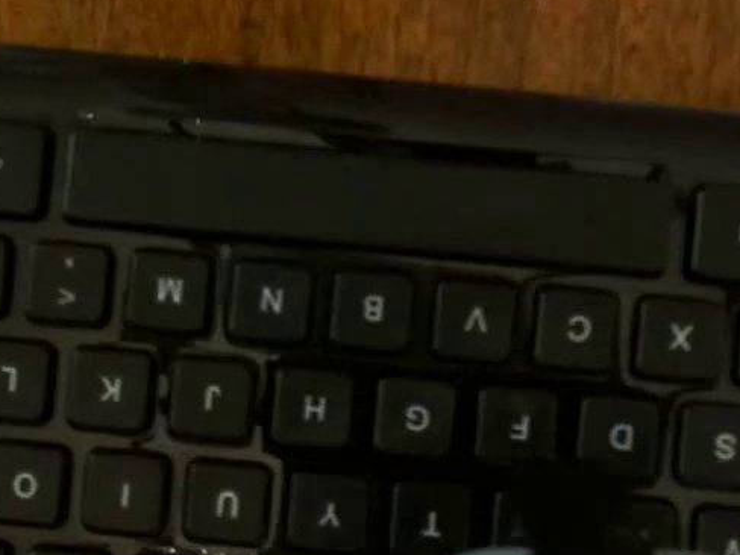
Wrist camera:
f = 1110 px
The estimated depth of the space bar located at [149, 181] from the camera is 8.1 inches.
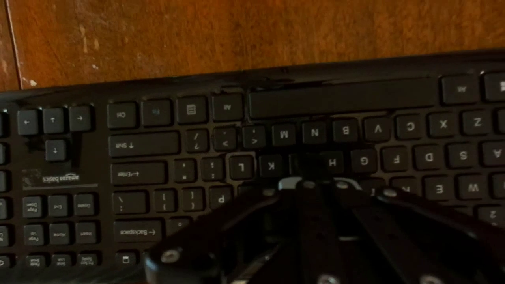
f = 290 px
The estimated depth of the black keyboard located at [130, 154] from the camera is 7.5 inches.
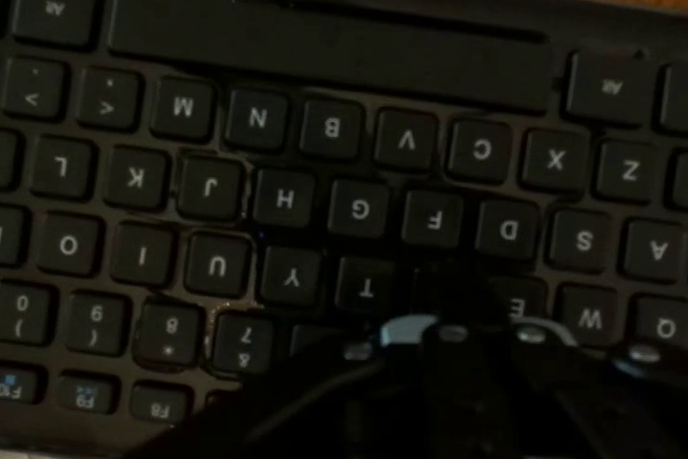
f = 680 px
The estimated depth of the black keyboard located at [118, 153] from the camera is 6.7 inches.
